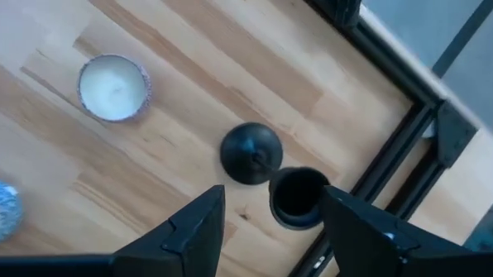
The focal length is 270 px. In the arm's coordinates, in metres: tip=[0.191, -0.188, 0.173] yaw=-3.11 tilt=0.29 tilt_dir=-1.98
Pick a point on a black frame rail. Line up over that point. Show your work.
Black frame rail: pixel (432, 110)
Spot straight below the gripper: (268, 181)
Offset right in the picture ≈ 0.228 m
Offset up in the picture ≈ 0.046 m
Picture right, in the arm's axes = (cos(yaw), sin(yaw)) = (cos(-3.11), sin(-3.11)) = (-1.000, -0.032)
Picture up, in the arm's axes = (-sin(yaw), cos(yaw)) = (0.032, -1.000)
Move = offset right × picture right + offset up × picture up = 0.228 × (-1.000, -0.032) + 0.046 × (0.032, -1.000) = (-0.227, -0.053) m
Goal = tip + move = (0.191, -0.188) + (-0.227, -0.053) = (-0.036, -0.241) m
Distance to move = √((-0.227)² + (-0.053)²) = 0.233 m
Lined up before moving (within 0.02 m)? 0.233 ≥ 0.02, so no
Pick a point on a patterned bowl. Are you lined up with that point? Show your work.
Patterned bowl: pixel (2, 202)
Spot straight below the gripper: (268, 181)
Offset right in the picture ≈ -0.214 m
Offset up in the picture ≈ -0.042 m
Picture right, in the arm's axes = (cos(yaw), sin(yaw)) = (cos(-3.11), sin(-3.11)) = (-1.000, -0.032)
Picture up, in the arm's axes = (-sin(yaw), cos(yaw)) = (0.032, -1.000)
Move = offset right × picture right + offset up × picture up = -0.214 × (-1.000, -0.032) + (-0.042) × (0.032, -1.000) = (0.213, 0.049) m
Goal = tip + move = (0.191, -0.188) + (0.213, 0.049) = (0.404, -0.139) m
Distance to move = √(0.213² + 0.049²) = 0.219 m
Lined up (within 0.02 m)? 0.219 ≥ 0.02, so no
